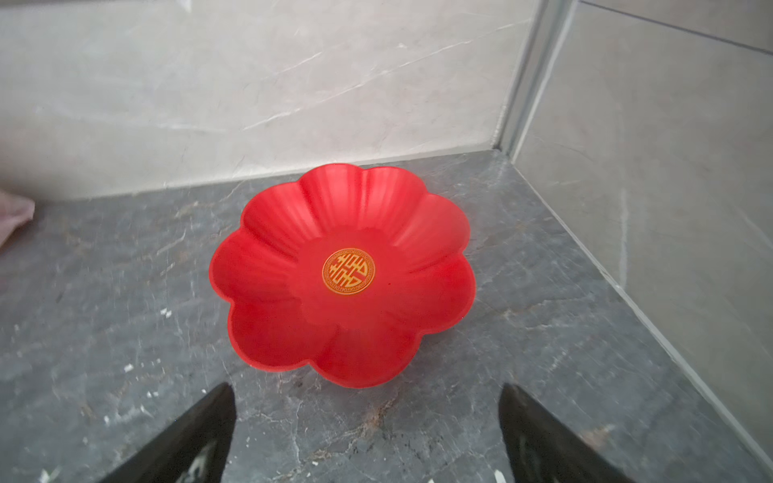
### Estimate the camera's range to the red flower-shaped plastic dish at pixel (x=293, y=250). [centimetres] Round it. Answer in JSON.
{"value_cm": 33}

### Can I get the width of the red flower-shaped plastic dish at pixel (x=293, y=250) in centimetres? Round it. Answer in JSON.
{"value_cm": 23}

